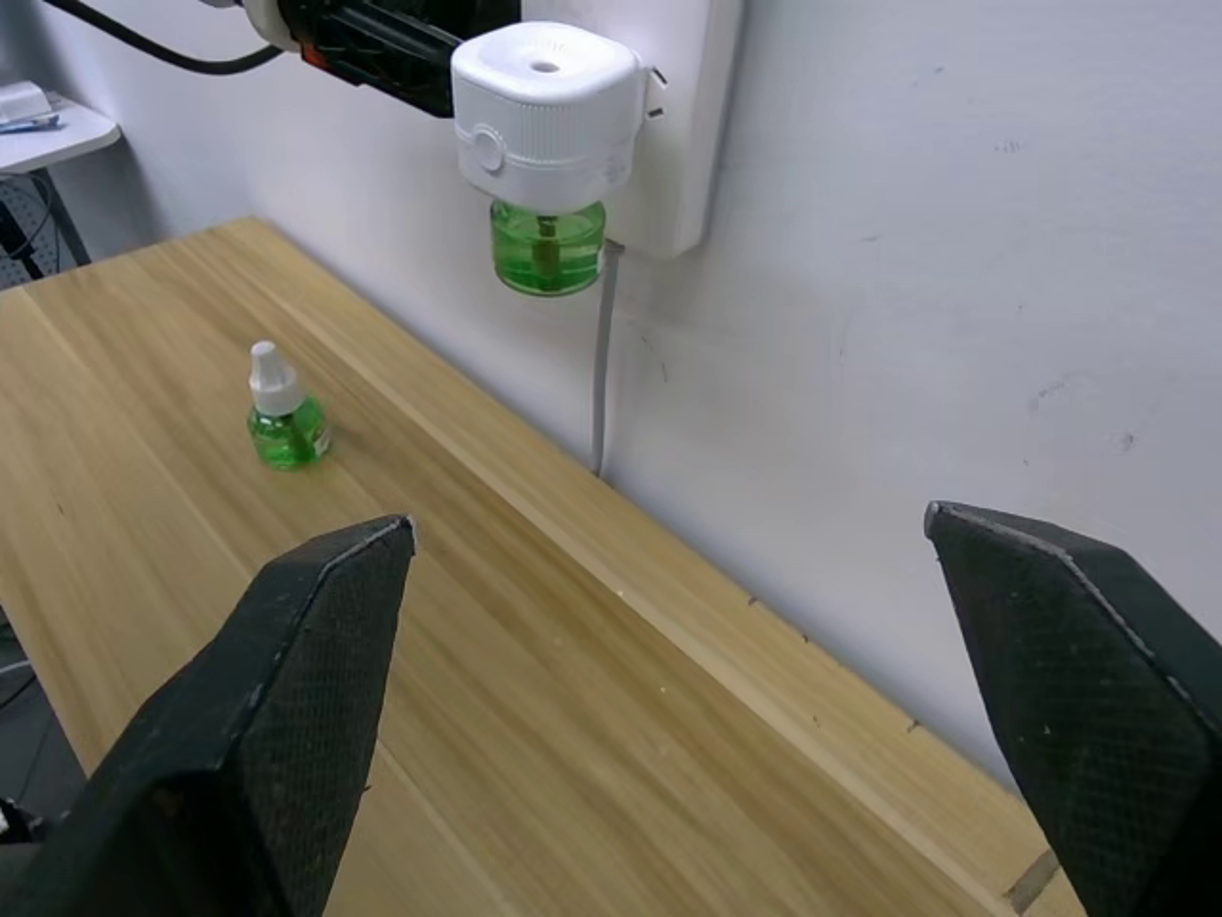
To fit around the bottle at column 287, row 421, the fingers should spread 40 mm.
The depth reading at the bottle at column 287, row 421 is 484 mm.
